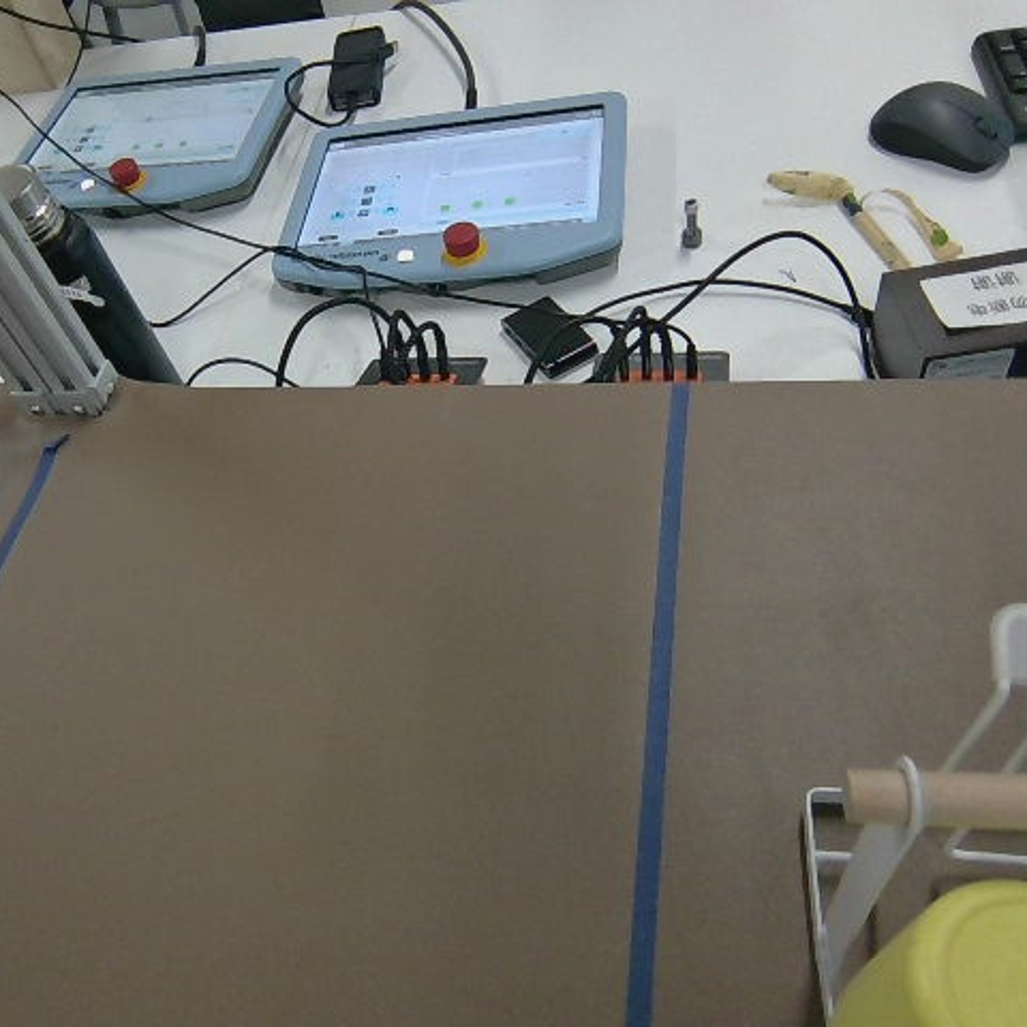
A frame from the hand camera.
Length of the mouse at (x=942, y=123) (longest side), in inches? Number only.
4.0
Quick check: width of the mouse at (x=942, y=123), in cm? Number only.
6.5
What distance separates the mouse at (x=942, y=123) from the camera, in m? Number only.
0.771
